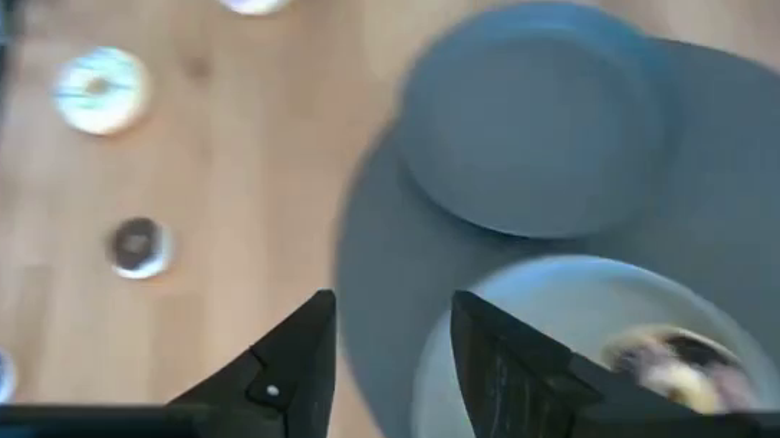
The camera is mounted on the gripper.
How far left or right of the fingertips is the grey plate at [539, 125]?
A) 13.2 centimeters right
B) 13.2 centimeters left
A) 13.2 centimeters right
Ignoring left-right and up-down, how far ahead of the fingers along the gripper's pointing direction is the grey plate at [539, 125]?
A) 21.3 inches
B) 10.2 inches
B) 10.2 inches
